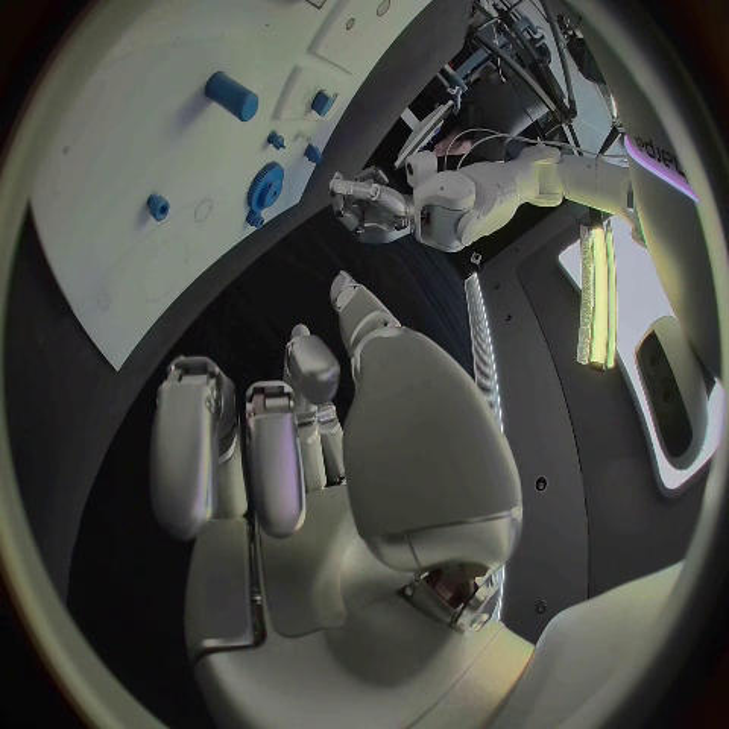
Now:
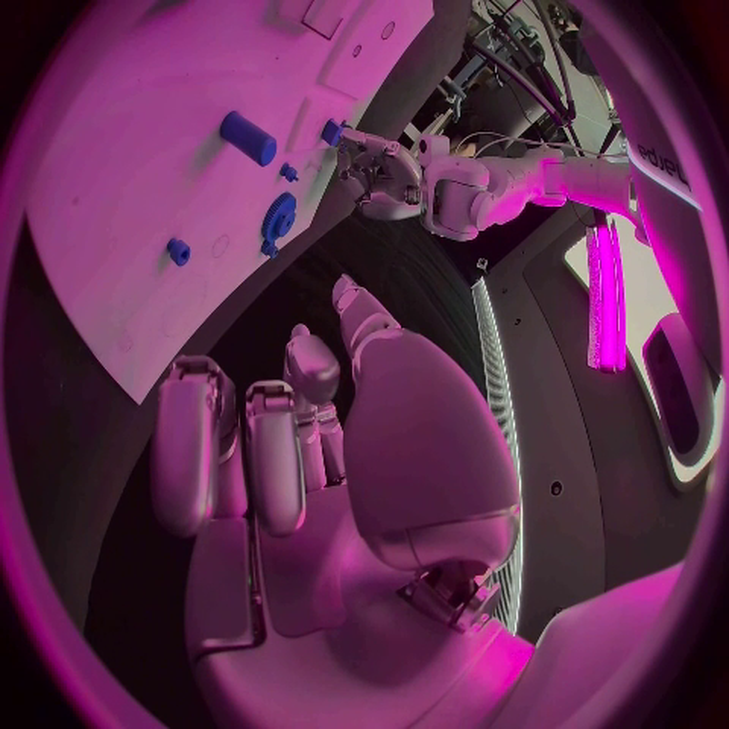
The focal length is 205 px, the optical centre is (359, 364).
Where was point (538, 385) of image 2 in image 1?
[526, 381]
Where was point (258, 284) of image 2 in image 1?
[244, 258]
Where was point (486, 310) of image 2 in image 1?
[478, 305]
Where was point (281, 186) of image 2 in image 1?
[268, 154]
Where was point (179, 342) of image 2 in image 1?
[160, 308]
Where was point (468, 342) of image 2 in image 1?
[458, 335]
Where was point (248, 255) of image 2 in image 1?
[232, 224]
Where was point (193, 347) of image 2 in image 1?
[175, 314]
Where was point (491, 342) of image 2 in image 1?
[481, 338]
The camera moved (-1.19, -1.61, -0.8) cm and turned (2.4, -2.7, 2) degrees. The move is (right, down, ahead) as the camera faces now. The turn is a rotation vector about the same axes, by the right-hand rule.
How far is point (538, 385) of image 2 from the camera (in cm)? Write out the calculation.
Match in image 1: (526, 381)
Lens distortion: too large to triangulate
Depth by eye ~ 126.9 cm
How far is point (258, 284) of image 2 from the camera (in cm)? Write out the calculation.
Match in image 1: (244, 258)
Lens distortion: too large to triangulate
Depth by eye ~ 35.3 cm
